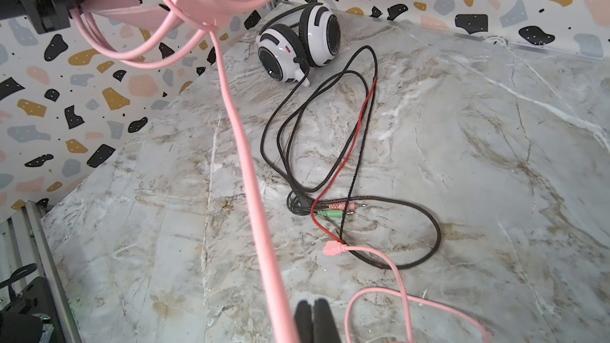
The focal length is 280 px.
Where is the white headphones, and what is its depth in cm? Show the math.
Location: (290, 52)
Edges: (262, 65), (336, 17)
Size in the image = sqrt((336 - 262)^2 + (65 - 17)^2) = 88 px
True size: about 15.5 cm
Distance = focal length * true size / size in the image = 280 * 15.5 / 88 = 49.3 cm
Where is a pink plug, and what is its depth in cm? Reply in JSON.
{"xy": [334, 247], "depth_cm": 34.9}
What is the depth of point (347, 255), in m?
0.339
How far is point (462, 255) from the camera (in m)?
0.306
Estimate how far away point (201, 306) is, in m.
0.355
